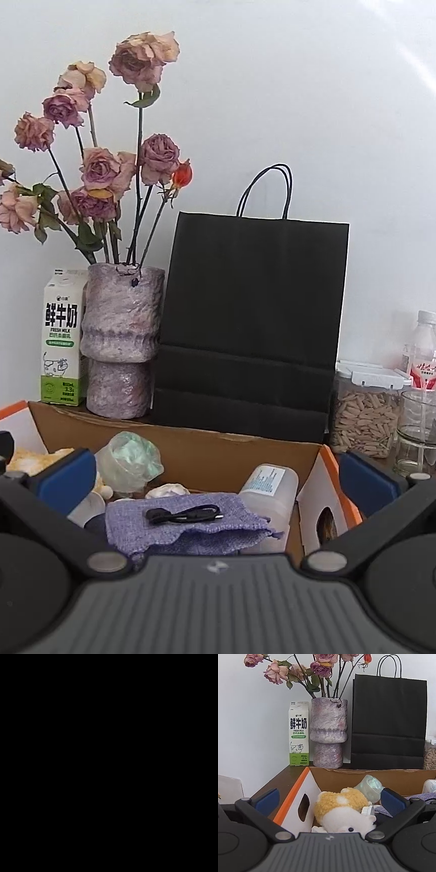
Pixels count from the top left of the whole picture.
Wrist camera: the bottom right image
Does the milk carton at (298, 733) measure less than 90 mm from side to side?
yes
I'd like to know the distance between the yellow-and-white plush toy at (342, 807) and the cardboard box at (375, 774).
146 mm
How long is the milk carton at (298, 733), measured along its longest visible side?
233 mm
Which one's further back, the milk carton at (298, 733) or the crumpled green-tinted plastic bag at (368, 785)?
the milk carton
